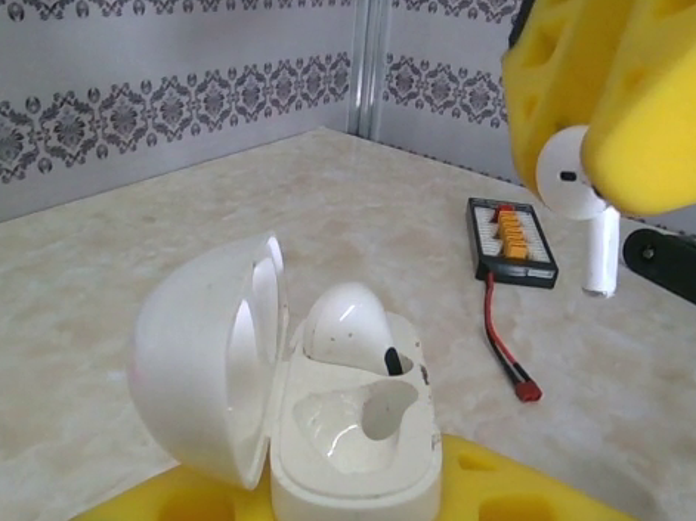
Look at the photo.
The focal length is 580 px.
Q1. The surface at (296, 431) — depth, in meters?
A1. approx. 0.070 meters

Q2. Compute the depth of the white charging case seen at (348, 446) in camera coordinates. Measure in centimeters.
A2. approx. 7.1 centimeters

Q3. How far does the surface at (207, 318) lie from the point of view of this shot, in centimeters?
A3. approx. 6.7 centimeters

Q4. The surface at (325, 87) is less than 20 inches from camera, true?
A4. nope

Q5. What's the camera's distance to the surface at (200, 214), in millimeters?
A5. approx. 566 millimeters

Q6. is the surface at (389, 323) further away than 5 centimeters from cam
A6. yep

